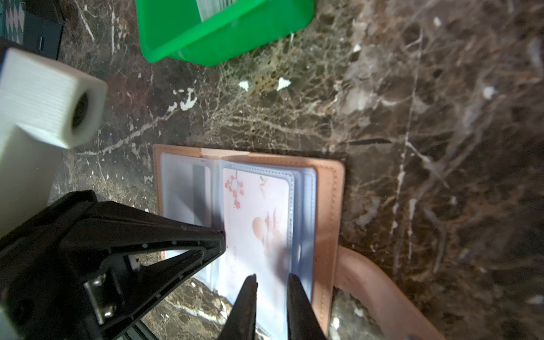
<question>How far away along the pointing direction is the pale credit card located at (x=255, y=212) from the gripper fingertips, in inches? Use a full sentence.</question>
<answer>The remaining forward travel before the fingers are even with the pale credit card located at (x=255, y=212) is 1.2 inches.</answer>
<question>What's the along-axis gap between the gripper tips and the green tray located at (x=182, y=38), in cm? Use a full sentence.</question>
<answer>The approach depth from the fingertips to the green tray located at (x=182, y=38) is about 4.3 centimeters.</answer>
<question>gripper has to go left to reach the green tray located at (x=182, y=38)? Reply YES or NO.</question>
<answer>YES</answer>
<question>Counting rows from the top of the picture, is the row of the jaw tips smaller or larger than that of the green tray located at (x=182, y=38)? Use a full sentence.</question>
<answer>The row number is larger for the jaw tips.</answer>
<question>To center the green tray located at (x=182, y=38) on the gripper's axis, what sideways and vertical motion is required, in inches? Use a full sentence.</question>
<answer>To line the gripper up with the green tray located at (x=182, y=38) in its own frame, it should move 1.5 inches to the left and 4.0 inches up.</answer>
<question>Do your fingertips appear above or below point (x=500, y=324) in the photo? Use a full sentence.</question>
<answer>In the photo, the fingertips are above point (x=500, y=324).</answer>
